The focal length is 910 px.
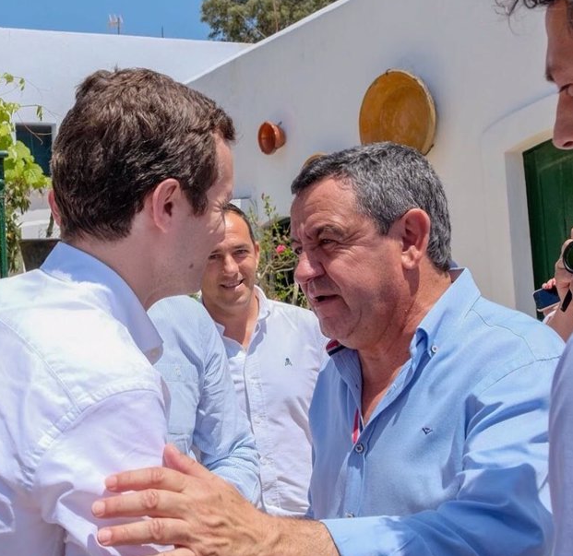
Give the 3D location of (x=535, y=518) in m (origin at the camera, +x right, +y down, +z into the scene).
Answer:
(0.44, 0.42, 1.59)

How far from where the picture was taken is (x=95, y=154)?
62.8 inches

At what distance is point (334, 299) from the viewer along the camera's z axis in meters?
2.20

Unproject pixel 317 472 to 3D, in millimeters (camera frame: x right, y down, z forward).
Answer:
(75, 464, 2169)

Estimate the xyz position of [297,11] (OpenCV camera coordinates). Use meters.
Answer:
(0.36, -8.62, 29.52)

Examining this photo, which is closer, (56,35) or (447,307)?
(447,307)

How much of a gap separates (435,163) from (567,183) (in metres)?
0.99

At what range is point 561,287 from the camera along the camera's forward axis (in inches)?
119

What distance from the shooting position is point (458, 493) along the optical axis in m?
1.68

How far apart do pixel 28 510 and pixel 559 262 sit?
2.11 meters

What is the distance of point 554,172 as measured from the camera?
223 inches

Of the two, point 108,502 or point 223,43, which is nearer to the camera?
point 108,502

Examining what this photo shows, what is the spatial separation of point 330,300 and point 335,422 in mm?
295

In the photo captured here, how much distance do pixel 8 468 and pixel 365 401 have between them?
105 cm

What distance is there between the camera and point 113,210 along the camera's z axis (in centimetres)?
160

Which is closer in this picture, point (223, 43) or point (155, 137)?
point (155, 137)

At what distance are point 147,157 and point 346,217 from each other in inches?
27.5

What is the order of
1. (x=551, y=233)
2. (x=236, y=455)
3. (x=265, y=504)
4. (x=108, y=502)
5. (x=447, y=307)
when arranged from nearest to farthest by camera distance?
(x=108, y=502) < (x=447, y=307) < (x=236, y=455) < (x=265, y=504) < (x=551, y=233)

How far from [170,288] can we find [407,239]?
69cm

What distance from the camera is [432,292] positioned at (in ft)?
7.12

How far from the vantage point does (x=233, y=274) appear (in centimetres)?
389

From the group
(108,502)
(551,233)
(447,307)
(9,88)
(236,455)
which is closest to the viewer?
(108,502)

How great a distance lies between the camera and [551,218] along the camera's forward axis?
5.70 metres
